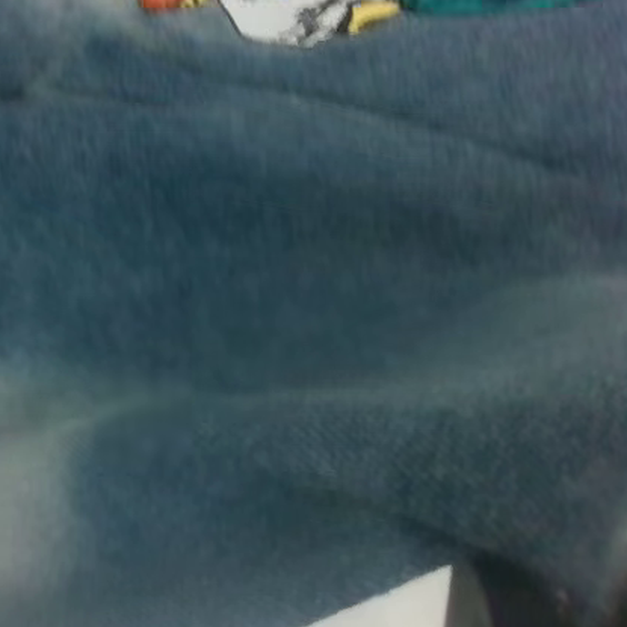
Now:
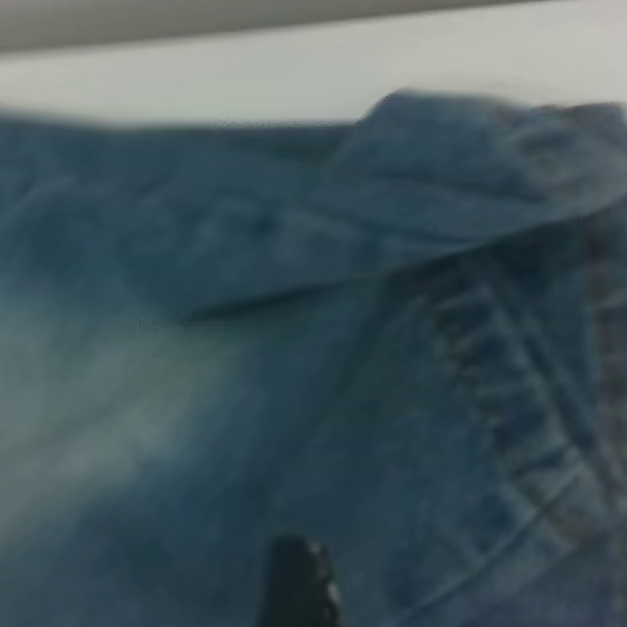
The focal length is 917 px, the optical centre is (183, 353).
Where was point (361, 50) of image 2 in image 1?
out of view
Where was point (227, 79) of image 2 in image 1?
out of view
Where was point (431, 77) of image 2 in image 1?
out of view
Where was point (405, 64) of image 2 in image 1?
out of view
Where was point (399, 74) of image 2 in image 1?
out of view
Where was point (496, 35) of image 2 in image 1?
out of view
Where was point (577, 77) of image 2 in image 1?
out of view
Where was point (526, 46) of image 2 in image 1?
out of view
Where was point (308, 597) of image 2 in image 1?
on the gripper
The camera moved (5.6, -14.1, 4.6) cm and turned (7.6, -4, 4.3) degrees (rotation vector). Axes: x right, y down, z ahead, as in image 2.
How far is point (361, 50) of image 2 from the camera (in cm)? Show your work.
In image 1: out of view, so can't triangulate
Depth ≈ 30.6 cm
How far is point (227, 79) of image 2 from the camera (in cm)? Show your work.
In image 1: out of view, so can't triangulate
Depth ≈ 31.9 cm
